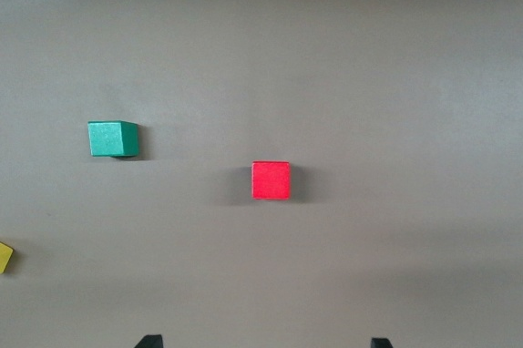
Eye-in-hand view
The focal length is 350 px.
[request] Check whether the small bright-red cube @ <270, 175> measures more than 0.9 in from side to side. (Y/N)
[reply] Y
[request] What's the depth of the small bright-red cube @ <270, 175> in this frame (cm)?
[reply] Its depth is about 50.6 cm.
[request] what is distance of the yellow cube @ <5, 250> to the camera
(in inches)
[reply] 22.3 in.
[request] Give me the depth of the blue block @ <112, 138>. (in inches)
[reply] About 19.9 in.
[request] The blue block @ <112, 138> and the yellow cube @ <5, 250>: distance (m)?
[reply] They're about 0.273 m apart.
